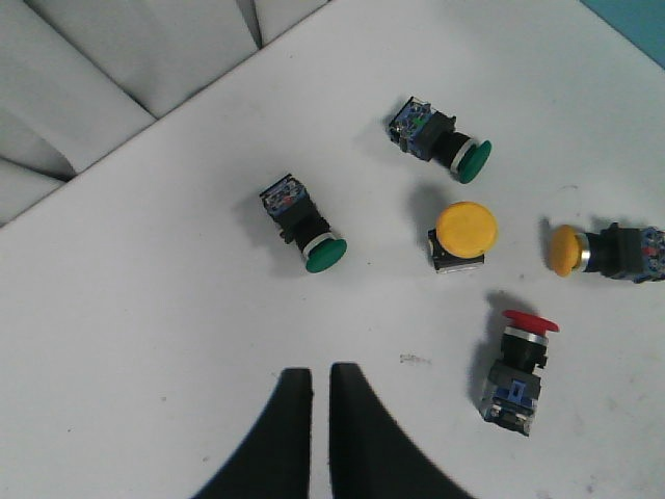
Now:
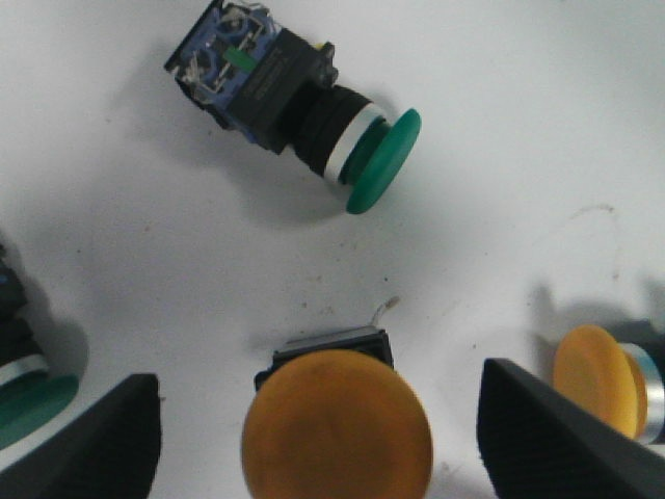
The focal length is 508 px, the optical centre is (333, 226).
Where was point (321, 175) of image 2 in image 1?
[449, 168]
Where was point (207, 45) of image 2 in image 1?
[405, 117]
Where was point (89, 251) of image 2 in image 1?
[344, 201]
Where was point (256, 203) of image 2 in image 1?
[416, 182]
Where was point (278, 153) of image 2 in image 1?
[428, 161]
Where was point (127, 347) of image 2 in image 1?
[360, 241]
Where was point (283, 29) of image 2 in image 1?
[436, 111]
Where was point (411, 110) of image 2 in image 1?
[487, 141]
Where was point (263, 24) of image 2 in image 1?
[428, 109]
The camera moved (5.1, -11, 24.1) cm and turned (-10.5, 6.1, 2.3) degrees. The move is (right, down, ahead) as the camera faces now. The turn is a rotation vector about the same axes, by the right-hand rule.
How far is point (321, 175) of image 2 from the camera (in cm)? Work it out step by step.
In image 1: (449, 168)
Lens distortion: small
Without the rotation = (449, 168) rotated by (10.5, -6.1, -2.3) degrees = (392, 69)
Shift in y = 69 - 175 = -106 px
Pixels from centre = 69 - 226 = -157 px
Depth = (focal length · move down - pixels from centre · move ahead) / shift = (508 · (-11) - (-157) · 24.1) / (-106) = (-5588 - (-3783.7)) / (-106) = -1804.3 / (-106) = 17.0 cm
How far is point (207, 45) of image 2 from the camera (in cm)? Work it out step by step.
In image 1: (405, 117)
Lens distortion: small
Without the rotation = (405, 117) rotated by (10.5, -6.1, -2.3) degrees = (346, 14)
Shift in x = 346 - 207 = 139 px
Pixels from centre = 346 - 333 = 13 px
Depth = (focal length · move right - pixels from centre · move ahead) / shift = (508 · 5.1 - 13 · 24.1) / 139 = (2590.8 - 313.3) / 139 = 2277.5 / 139 = 16.4 cm
